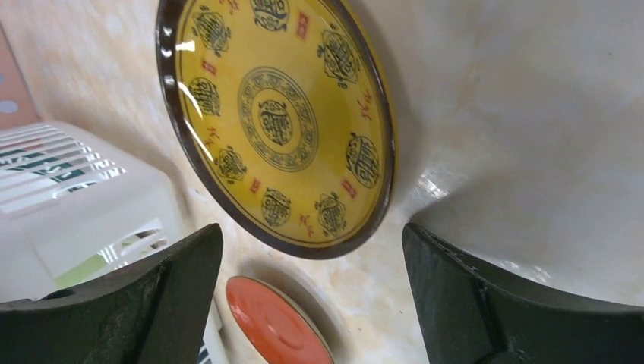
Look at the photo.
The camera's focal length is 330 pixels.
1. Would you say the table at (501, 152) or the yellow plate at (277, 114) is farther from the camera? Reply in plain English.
The yellow plate sits farther back.
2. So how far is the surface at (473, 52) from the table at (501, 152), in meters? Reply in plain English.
About 0.034 metres, straight-line.
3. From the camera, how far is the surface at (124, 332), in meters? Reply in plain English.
It's about 0.072 metres away.
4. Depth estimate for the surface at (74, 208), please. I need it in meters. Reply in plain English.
0.212 metres from the camera.
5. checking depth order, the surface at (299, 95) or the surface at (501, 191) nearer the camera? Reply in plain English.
The surface at (501, 191) is closer.
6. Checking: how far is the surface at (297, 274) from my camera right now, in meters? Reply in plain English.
Around 0.231 metres.
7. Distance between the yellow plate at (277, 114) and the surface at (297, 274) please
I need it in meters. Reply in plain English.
That's roughly 0.118 metres.
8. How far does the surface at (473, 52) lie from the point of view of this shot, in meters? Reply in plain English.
I'd estimate 0.102 metres.
